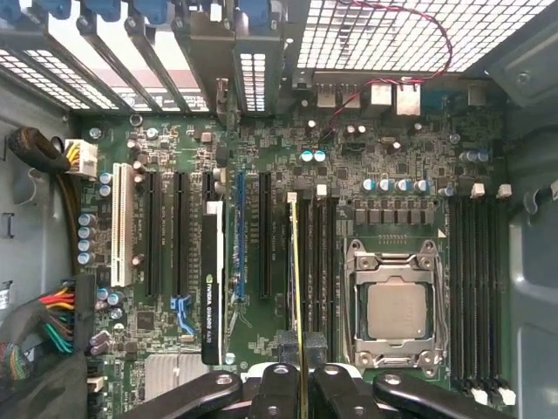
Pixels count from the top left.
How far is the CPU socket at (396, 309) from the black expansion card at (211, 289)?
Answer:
0.142 meters
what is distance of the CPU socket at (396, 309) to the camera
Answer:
0.252 meters or so.
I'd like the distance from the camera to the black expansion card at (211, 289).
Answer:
About 0.185 meters.
